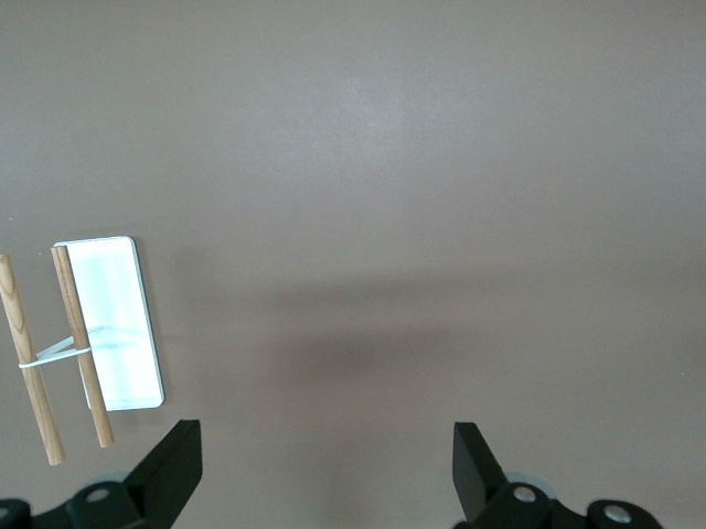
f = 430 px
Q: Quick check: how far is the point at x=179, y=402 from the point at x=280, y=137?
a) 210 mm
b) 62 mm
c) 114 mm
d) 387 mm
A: d
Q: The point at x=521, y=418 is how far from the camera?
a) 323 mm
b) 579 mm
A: b
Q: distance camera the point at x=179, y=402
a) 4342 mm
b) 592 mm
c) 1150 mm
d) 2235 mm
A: b
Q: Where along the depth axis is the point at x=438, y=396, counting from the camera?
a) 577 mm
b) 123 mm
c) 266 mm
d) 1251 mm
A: a
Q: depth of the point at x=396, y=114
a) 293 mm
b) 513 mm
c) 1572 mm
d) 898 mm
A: b
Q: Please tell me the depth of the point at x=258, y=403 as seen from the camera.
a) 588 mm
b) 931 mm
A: a
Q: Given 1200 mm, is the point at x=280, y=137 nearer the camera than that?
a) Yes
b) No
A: a
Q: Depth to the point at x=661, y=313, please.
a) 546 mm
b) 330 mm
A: a
